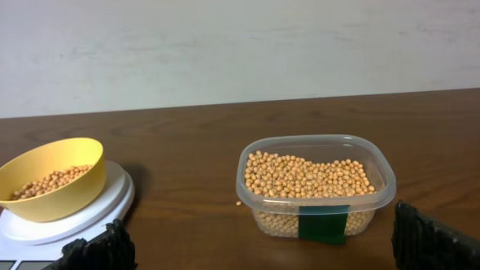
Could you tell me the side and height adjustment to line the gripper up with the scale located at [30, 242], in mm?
left by 244; down by 145
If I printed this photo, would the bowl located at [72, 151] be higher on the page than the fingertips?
yes
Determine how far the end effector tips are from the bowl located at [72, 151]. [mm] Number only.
360
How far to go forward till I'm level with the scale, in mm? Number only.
142
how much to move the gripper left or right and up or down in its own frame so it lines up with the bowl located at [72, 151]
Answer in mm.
left by 248; down by 85
